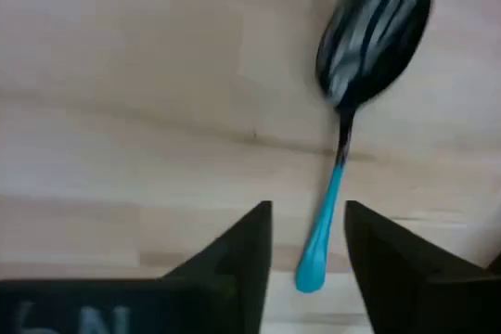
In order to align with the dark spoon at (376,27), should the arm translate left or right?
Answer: right
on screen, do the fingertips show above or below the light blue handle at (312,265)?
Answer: above
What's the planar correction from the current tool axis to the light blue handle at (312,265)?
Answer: right by 0.3 cm, then down by 5.7 cm
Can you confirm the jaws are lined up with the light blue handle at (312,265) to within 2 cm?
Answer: no
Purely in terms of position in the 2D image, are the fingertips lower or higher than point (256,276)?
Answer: higher
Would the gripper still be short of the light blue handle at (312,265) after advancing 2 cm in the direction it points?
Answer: yes
